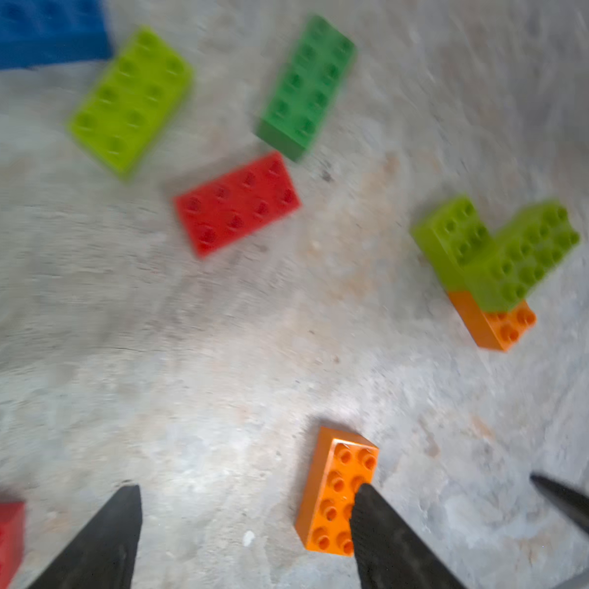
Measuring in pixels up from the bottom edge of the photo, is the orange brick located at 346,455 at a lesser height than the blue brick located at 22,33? yes
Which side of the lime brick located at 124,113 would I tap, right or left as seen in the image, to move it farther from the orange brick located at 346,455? right
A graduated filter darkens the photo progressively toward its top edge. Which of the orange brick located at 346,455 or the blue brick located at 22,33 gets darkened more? the blue brick
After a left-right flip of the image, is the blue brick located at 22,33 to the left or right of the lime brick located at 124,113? right
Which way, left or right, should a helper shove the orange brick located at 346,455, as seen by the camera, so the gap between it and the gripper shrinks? left
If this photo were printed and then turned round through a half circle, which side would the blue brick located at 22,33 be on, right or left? right
